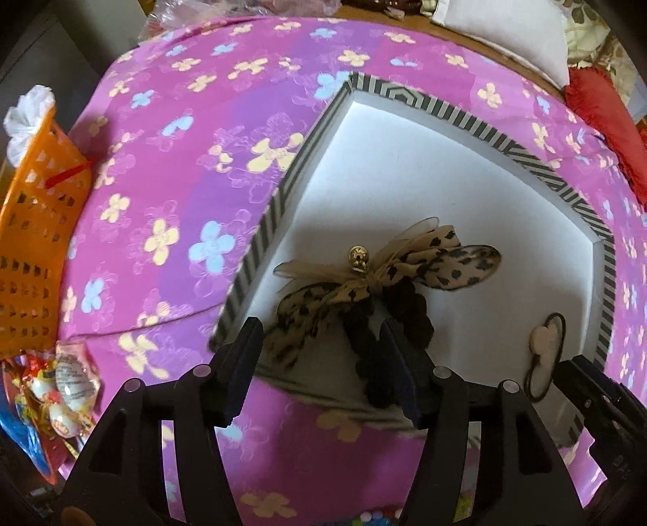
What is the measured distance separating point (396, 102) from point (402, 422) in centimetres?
23.5

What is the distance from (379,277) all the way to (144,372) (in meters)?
0.19

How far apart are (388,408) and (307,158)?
16.8 cm

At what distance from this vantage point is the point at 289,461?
0.454ft

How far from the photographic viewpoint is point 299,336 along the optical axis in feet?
0.44

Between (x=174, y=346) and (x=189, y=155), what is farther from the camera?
(x=189, y=155)

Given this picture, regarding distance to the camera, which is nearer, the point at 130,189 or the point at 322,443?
the point at 322,443

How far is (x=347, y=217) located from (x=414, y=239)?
50mm

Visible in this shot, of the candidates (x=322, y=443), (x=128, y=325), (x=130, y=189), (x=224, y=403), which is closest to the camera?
(x=224, y=403)

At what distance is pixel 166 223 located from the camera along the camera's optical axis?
0.18m

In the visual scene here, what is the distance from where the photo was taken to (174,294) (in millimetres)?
167

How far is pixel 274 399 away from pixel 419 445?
11.2 centimetres

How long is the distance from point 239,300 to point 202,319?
4.7cm

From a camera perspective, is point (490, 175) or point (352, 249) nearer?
point (352, 249)

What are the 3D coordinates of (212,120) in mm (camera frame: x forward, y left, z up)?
(201, 107, 143)

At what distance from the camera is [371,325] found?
0.15 metres

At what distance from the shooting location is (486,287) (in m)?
0.15

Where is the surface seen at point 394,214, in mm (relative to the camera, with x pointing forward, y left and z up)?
(168, -52, 35)

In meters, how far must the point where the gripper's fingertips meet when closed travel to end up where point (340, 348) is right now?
0.03

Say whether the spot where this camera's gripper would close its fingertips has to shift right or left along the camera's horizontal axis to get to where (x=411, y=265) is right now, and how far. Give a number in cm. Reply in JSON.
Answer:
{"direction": "right", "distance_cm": 4.9}

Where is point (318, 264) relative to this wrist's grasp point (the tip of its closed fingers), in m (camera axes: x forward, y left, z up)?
(0.028, 0.001, 0.035)

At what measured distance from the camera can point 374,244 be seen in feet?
0.54

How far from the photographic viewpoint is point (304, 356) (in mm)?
150

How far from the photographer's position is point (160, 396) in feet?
0.20

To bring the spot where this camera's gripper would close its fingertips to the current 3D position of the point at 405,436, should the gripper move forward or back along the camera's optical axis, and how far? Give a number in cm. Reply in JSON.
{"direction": "back", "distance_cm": 2.4}

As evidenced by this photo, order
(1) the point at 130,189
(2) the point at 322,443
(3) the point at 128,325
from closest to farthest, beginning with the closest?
(2) the point at 322,443 → (3) the point at 128,325 → (1) the point at 130,189

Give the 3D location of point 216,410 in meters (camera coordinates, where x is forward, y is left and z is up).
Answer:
(0.061, 0.031, -0.044)
